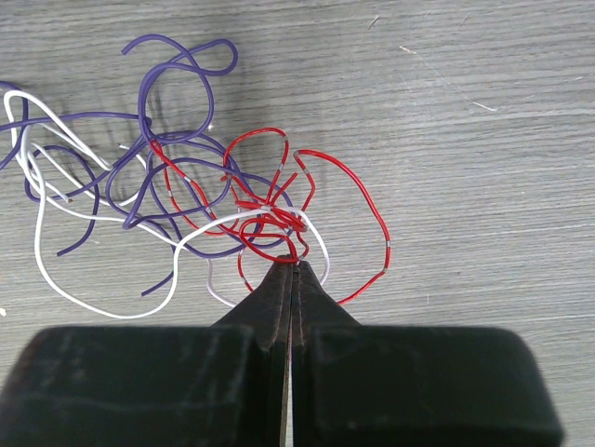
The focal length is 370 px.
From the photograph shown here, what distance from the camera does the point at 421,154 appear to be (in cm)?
18.2

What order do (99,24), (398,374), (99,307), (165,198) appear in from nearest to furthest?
1. (398,374)
2. (99,24)
3. (165,198)
4. (99,307)

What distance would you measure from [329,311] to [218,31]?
12.8 centimetres

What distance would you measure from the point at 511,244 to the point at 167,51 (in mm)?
206

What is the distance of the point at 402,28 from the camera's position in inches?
6.15

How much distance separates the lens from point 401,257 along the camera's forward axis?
0.687 feet

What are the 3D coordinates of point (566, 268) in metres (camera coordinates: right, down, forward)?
(0.162, 0.027, 0.218)

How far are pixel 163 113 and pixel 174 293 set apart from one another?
104 millimetres

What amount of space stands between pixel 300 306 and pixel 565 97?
17.1 cm

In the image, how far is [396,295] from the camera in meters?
0.222

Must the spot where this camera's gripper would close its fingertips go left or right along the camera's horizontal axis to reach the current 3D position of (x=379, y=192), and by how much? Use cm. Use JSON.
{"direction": "right", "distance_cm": 4.5}

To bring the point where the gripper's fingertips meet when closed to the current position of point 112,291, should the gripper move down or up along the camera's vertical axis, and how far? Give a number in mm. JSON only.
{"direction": "down", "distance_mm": 22}

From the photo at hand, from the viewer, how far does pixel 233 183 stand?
18.5 centimetres

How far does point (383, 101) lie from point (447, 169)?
4.9cm

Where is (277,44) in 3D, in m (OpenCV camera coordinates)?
(-0.009, -0.077, 0.157)

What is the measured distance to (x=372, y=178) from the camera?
18.7 centimetres

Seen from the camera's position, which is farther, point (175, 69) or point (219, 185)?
point (219, 185)

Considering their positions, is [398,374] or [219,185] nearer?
[398,374]

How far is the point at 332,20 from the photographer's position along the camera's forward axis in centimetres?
15.4

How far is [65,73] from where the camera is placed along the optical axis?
0.159 m

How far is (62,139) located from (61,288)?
9.0cm

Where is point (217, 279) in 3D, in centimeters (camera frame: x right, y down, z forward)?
(-4.8, 3.3, 21.1)

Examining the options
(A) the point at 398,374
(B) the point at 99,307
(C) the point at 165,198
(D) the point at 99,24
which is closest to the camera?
(A) the point at 398,374

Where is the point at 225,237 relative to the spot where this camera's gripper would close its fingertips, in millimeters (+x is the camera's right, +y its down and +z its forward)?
(-37, -10, 50)

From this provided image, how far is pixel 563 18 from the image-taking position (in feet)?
0.514

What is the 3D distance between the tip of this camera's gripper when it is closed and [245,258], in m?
0.062

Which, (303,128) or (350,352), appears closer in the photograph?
(350,352)
